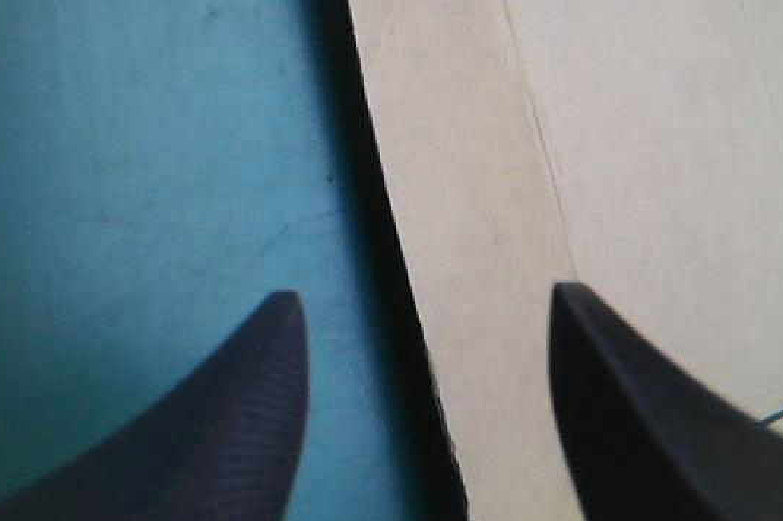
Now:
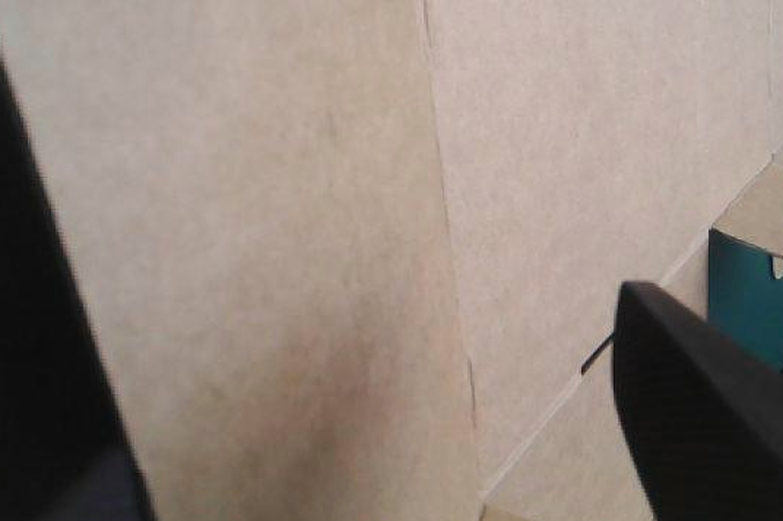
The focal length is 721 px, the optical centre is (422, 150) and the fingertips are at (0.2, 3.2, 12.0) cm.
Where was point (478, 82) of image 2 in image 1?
[598, 240]
